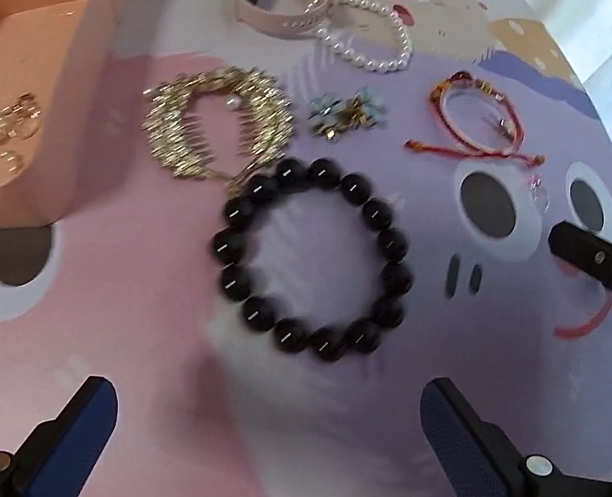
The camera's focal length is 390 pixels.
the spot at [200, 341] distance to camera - 6.0 in
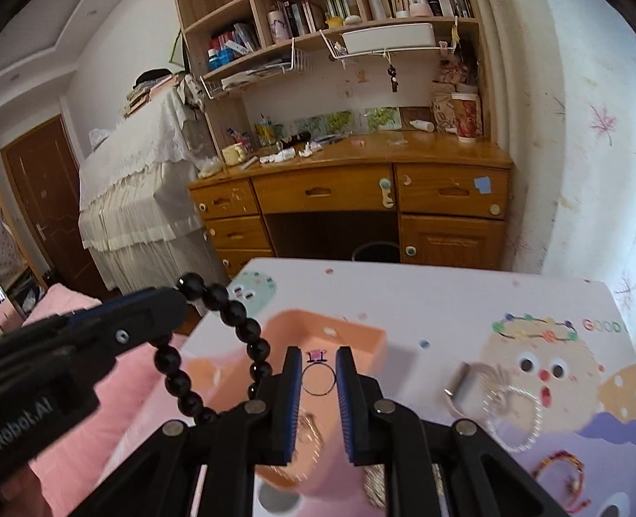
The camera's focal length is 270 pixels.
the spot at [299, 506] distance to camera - 6.3 in
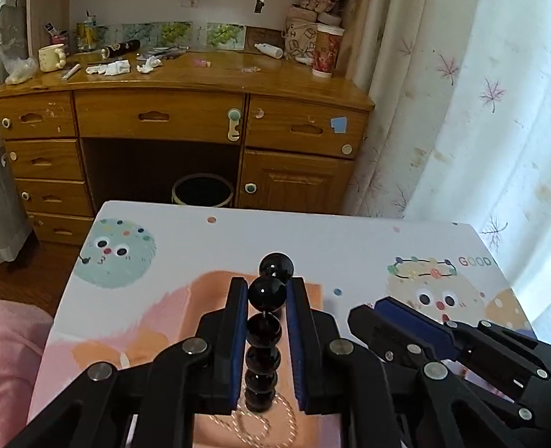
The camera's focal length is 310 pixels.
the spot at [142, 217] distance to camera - 16.1 in
